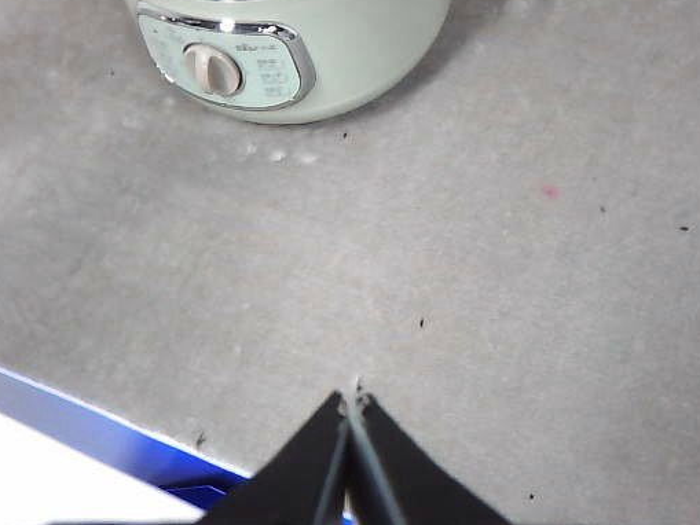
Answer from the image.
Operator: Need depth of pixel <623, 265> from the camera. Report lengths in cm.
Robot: Around 40.7 centimetres
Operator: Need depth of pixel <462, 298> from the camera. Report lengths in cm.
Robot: Around 41.2 centimetres
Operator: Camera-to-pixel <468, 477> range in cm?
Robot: Around 36.5 centimetres
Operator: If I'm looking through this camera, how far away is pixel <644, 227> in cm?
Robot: Around 41.6 centimetres
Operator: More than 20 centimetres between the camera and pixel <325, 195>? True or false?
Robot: True
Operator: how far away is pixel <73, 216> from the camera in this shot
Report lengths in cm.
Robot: Around 47.8 centimetres
